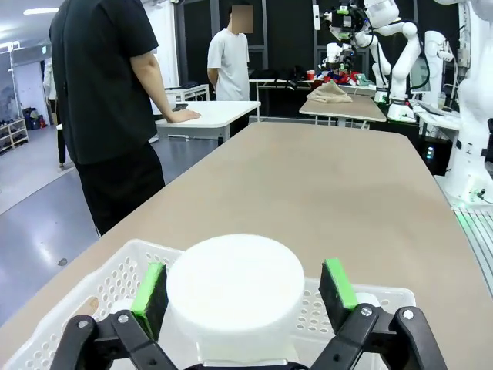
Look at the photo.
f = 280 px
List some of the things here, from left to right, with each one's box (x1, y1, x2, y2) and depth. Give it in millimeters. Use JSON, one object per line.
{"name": "white shelf rack", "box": [0, 119, 29, 153], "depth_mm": 4970}
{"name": "white plastic basket", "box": [5, 240, 415, 370], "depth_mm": 258}
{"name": "white table", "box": [156, 101, 260, 144], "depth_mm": 1215}
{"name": "white table", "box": [166, 84, 210, 102], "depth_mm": 3826}
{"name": "white table", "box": [249, 79, 376, 122], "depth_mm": 4511}
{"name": "white table", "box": [300, 95, 387, 128], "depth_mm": 1970}
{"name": "red cup", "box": [307, 70, 315, 81], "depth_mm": 4109}
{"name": "white table", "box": [413, 106, 461, 145], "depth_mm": 1514}

